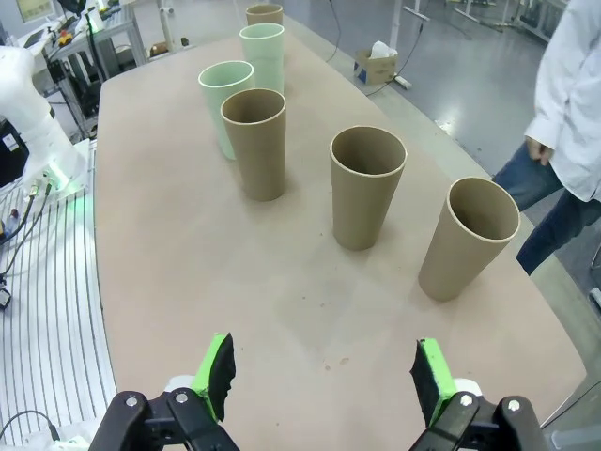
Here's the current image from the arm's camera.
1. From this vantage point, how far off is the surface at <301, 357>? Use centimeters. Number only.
39.3
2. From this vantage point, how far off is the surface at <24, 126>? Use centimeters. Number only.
59.2
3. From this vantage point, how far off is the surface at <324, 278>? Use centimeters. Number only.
45.3
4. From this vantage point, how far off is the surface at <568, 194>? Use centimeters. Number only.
78.1
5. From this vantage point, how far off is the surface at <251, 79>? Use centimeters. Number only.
47.6
